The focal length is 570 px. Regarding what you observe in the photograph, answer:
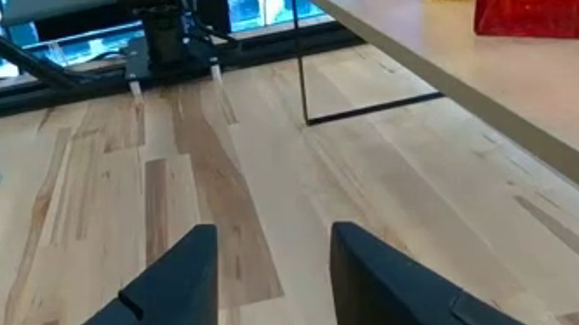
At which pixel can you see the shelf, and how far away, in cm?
(491,72), 25.3 cm

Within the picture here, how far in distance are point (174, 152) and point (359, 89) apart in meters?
0.221

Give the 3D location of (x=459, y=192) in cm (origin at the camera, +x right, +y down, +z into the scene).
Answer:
(12.6, 2.2, 44.0)

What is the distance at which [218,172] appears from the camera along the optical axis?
50.8 centimetres

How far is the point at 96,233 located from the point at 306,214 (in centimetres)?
16.8

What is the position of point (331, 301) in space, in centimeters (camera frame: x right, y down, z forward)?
(2.4, 8.4, 34.8)

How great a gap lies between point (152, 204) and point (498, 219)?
266 millimetres

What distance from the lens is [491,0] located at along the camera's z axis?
0.286 meters

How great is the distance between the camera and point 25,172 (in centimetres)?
55.2

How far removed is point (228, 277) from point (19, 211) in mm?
230

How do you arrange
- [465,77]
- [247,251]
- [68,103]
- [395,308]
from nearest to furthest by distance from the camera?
1. [395,308]
2. [465,77]
3. [247,251]
4. [68,103]

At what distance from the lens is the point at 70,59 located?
84.4 cm

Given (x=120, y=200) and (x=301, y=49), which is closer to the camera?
(x=120, y=200)

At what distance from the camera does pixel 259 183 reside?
482 millimetres

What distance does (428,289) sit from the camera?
0.079 metres

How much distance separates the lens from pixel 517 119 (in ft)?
0.709

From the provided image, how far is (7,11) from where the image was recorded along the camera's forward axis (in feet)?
3.345

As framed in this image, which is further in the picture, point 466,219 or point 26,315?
point 466,219
